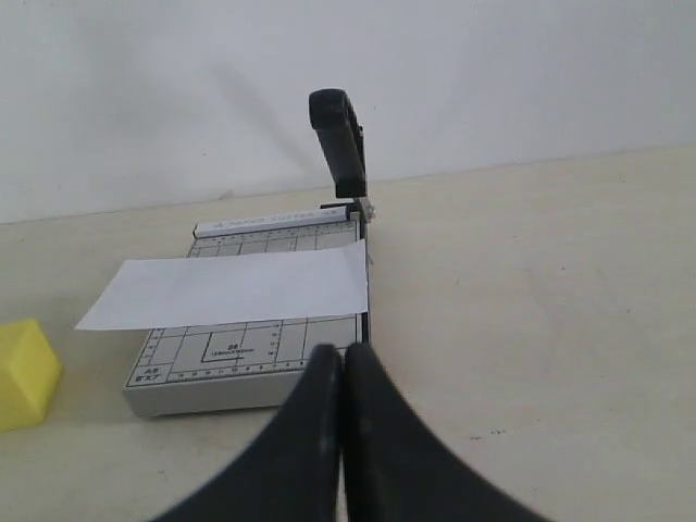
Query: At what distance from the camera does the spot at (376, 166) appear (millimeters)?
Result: I'd estimate 675 millimeters.
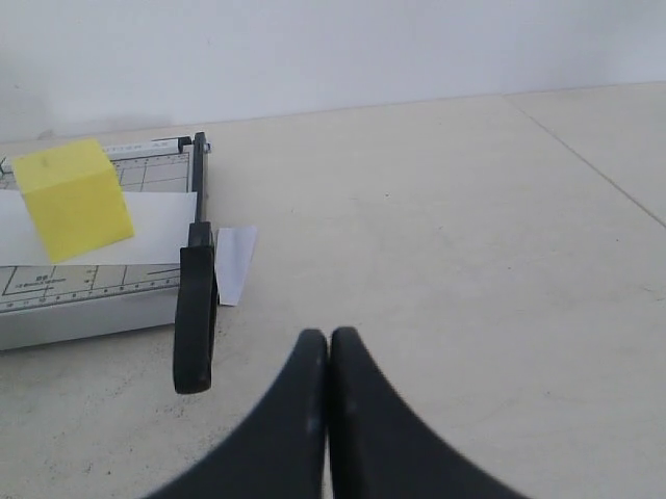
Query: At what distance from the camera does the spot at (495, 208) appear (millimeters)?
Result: I'd estimate 470 millimeters.
